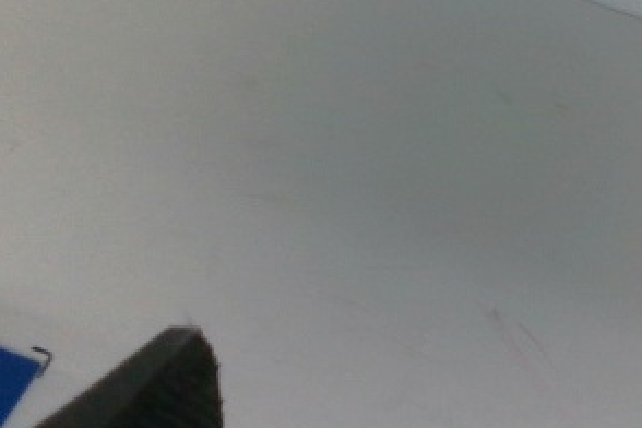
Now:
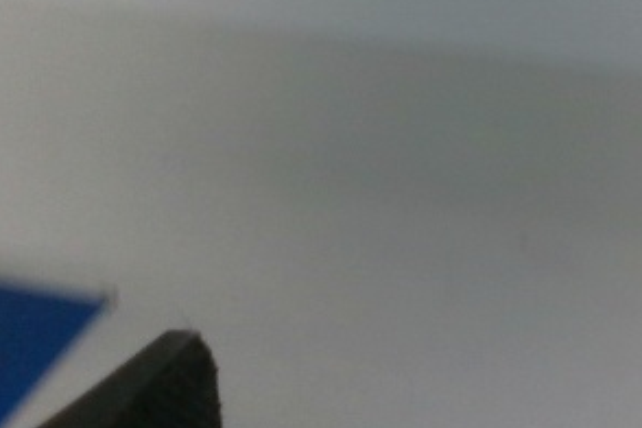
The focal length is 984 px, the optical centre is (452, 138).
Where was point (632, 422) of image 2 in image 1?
out of view
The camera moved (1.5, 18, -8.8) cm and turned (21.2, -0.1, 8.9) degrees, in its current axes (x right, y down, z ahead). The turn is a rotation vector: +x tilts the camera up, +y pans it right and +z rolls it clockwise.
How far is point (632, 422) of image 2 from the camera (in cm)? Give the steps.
Same point in image 1: out of view, so can't triangulate
Depth ≈ 36.4 cm
